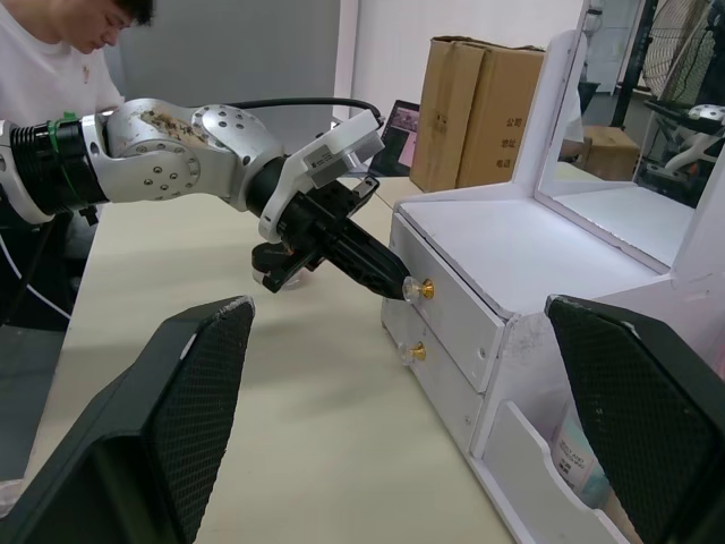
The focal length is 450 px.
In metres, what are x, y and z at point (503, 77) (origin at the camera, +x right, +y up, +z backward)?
(0.182, 0.251, -0.595)

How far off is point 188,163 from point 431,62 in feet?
1.693

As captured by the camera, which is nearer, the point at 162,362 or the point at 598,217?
the point at 162,362

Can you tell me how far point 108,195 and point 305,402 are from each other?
197 millimetres

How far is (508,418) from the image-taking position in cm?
25.1

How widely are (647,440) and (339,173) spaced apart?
0.787 feet

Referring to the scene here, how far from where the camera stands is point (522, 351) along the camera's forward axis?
0.249 metres

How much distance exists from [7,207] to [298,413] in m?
0.236

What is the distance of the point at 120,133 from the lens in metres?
0.290

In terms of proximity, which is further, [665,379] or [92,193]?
[92,193]

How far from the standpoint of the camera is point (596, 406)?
83mm

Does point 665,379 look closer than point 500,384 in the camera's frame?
Yes

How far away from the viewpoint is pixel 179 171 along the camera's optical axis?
0.304 meters

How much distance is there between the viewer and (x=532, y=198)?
0.387 metres

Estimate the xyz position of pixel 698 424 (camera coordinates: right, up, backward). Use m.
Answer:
(0.045, -0.022, -0.060)

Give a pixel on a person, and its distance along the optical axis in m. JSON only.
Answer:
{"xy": [64, 64], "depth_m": 0.878}

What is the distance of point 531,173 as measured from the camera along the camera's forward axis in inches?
15.16

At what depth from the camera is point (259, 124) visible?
0.342 meters
